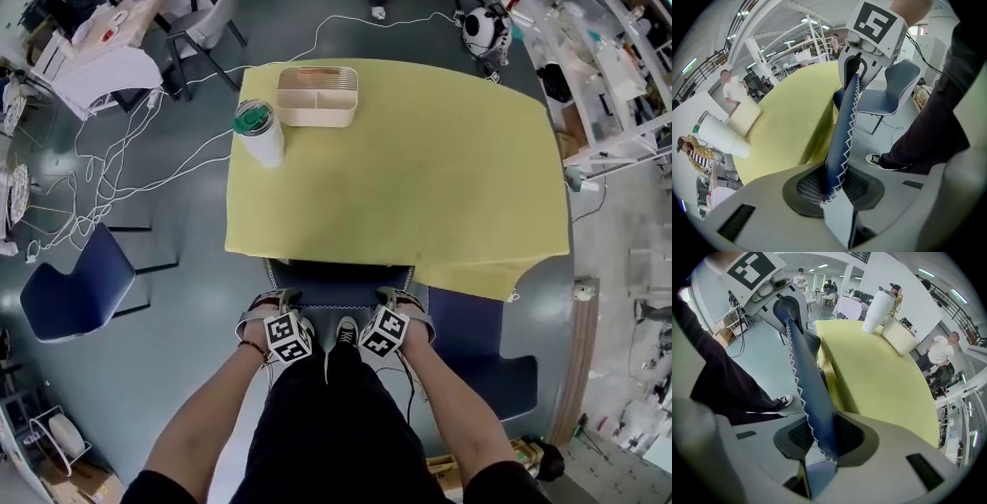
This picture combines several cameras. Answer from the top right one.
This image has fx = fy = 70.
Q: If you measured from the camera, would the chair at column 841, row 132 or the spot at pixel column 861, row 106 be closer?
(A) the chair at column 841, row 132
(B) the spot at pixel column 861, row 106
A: A
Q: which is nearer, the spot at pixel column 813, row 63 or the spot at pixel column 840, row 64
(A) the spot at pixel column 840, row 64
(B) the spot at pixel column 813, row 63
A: A
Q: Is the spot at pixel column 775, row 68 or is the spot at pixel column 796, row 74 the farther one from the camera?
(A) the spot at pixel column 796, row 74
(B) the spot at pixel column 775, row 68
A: B
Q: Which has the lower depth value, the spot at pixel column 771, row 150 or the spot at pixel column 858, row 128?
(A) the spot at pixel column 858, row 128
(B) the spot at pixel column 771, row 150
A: B
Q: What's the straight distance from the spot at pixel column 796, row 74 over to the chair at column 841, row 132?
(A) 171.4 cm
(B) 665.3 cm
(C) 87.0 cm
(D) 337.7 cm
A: C
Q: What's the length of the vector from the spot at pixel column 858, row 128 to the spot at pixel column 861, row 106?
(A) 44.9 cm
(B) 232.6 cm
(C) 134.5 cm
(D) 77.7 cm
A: A
